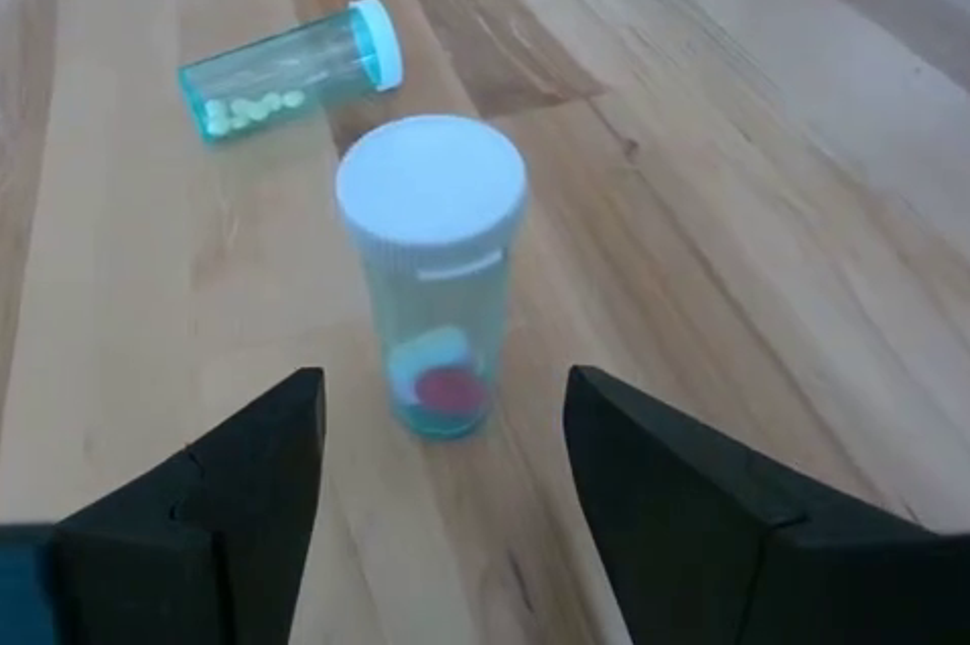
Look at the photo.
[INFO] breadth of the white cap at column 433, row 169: 2.6 centimetres
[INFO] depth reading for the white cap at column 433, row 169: 9.6 centimetres
